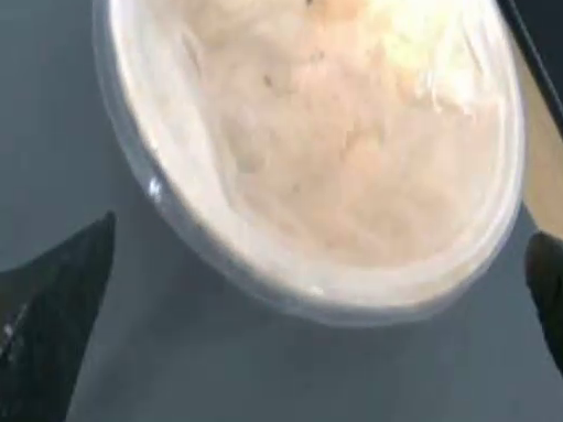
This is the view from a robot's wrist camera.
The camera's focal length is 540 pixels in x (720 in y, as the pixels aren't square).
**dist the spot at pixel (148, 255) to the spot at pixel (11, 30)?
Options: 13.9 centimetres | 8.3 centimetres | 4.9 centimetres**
8.3 centimetres

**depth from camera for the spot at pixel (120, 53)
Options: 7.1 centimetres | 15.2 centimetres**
15.2 centimetres

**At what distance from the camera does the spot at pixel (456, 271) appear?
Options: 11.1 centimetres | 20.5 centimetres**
20.5 centimetres

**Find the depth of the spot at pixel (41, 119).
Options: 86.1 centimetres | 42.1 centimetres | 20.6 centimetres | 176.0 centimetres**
20.6 centimetres

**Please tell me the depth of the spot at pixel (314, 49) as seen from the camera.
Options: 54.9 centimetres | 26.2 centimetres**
26.2 centimetres

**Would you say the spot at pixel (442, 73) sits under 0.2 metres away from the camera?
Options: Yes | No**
No

